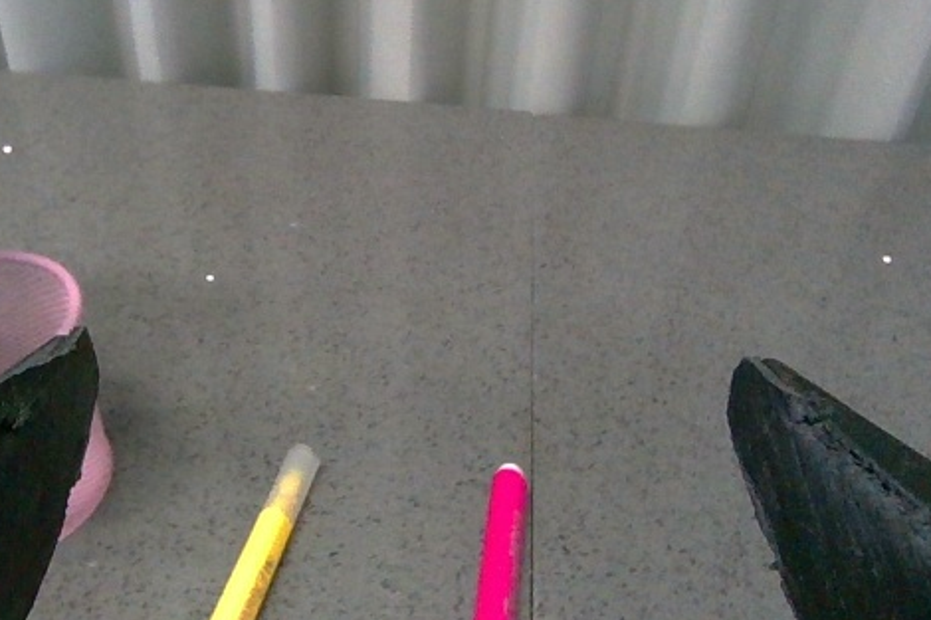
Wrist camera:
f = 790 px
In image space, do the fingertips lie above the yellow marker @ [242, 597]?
yes
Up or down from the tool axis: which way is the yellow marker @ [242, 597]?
down
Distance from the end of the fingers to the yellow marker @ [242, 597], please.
9.5 inches
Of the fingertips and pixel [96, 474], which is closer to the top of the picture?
the fingertips
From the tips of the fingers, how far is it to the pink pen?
10.4 inches
